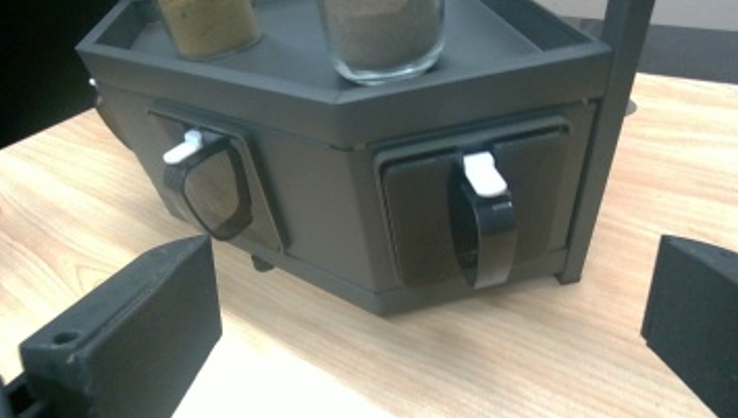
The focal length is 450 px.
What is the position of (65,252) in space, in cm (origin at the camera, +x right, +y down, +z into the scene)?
(-21.2, 3.1, 32.4)

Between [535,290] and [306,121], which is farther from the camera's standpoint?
[535,290]

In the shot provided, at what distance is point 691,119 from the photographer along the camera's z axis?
34.7 centimetres

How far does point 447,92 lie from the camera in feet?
0.521

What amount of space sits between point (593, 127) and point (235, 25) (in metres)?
0.206

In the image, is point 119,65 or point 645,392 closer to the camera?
point 645,392

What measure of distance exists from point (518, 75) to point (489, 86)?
0.011 metres

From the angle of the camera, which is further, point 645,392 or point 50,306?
point 50,306

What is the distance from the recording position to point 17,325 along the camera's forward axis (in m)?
0.273

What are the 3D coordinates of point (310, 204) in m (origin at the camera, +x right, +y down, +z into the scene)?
(-0.025, -0.002, 0.201)

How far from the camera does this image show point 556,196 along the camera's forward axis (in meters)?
0.190

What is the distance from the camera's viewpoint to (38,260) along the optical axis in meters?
0.323

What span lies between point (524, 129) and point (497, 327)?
106 mm

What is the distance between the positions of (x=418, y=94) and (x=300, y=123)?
46 mm

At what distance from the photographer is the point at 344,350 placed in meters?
0.225

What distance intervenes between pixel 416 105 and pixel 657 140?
26.4 centimetres

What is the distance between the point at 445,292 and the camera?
0.744ft

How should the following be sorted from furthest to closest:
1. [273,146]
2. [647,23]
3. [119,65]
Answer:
1. [119,65]
2. [273,146]
3. [647,23]

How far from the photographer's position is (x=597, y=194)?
199mm

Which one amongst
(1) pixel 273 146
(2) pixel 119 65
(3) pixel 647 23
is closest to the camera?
(3) pixel 647 23

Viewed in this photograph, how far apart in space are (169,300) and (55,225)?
34.5 cm

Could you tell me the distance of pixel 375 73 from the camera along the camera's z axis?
0.206 metres

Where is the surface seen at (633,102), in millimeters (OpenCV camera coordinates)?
(228, -92, 381)
